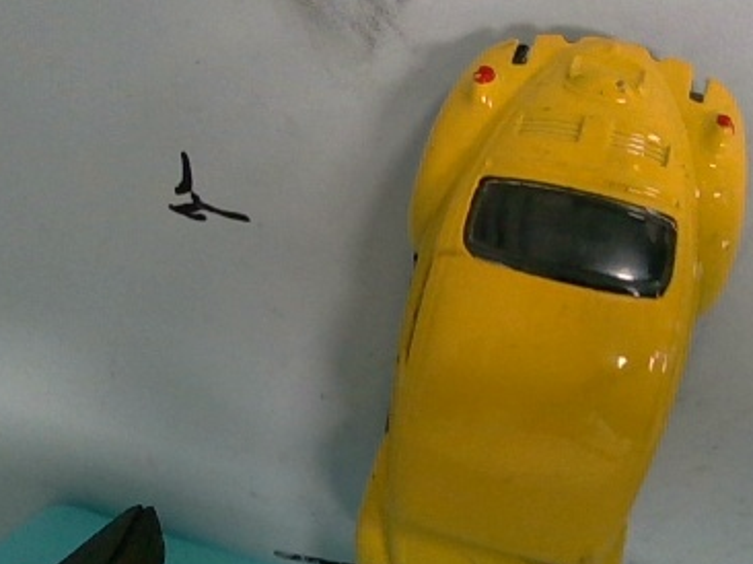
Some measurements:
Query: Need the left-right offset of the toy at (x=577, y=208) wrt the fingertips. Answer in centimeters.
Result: Looks like 1.2 centimeters right.
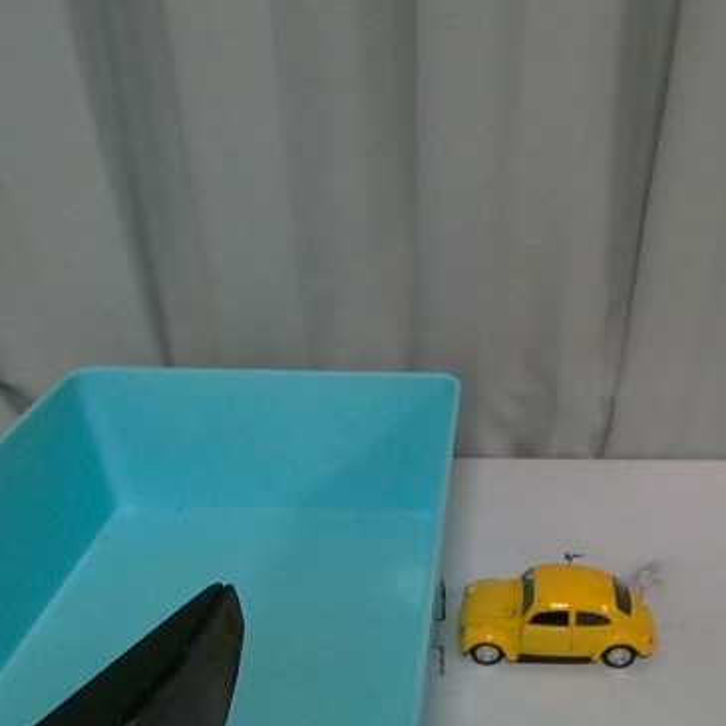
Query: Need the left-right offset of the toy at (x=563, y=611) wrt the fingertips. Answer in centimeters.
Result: Looks like 3.6 centimeters right.
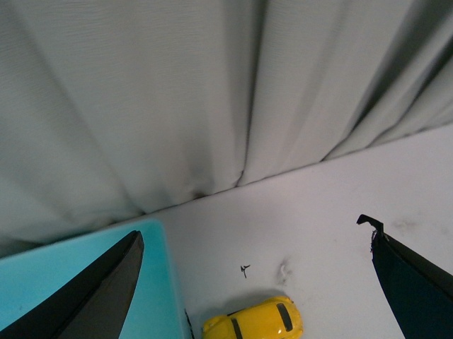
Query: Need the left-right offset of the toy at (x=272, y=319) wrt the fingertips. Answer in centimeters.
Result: Looks like 3.6 centimeters right.
